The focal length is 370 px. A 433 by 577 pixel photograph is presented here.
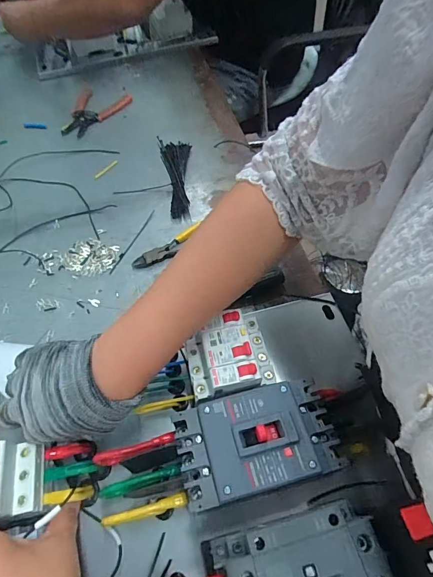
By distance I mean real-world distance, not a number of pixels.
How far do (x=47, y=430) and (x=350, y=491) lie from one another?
266 millimetres

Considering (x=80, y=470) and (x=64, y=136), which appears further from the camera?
(x=64, y=136)

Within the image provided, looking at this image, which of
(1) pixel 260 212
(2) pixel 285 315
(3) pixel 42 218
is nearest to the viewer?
(1) pixel 260 212

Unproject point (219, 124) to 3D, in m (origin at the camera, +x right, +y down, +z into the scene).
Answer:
(0.006, -0.306, 0.676)

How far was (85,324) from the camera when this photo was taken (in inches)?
17.89

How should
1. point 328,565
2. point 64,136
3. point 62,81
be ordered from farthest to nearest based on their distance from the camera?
point 62,81 → point 64,136 → point 328,565

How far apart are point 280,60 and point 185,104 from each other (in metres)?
0.456

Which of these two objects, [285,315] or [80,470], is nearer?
[80,470]

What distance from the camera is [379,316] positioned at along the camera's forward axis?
20.9 centimetres

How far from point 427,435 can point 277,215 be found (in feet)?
0.637

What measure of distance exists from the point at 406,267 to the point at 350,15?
59.22 inches

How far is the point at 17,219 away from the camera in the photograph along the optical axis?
550 millimetres

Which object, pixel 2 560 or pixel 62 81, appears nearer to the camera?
pixel 2 560

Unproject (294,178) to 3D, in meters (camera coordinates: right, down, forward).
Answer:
(0.062, -0.088, 0.295)

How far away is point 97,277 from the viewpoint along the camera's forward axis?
0.493 meters

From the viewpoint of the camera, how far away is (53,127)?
68.5cm

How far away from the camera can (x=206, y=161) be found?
0.618 metres

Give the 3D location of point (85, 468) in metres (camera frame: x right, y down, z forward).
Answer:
(-0.118, 0.160, 0.331)

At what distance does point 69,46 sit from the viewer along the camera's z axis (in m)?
0.780

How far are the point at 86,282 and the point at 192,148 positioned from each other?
308 mm

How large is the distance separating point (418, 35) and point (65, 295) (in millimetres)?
438

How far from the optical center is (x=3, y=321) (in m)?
0.458

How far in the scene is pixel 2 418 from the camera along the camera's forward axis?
0.313m
